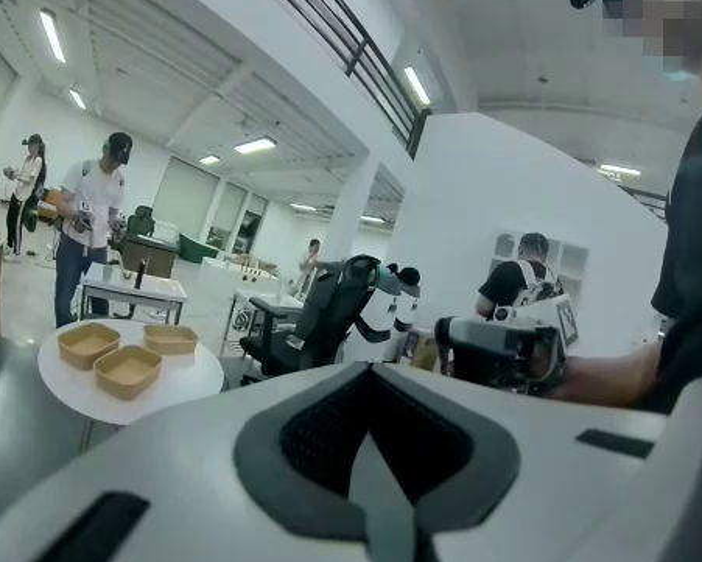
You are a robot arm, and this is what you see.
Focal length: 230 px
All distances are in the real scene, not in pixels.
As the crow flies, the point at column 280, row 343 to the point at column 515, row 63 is 5.87 m.
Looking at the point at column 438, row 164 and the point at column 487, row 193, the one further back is the point at column 438, row 164.
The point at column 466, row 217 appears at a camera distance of 2.47 m.
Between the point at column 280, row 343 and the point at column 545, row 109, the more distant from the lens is the point at column 545, row 109.
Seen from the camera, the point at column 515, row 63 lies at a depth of 2.75 m.
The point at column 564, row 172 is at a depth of 1.86 m.
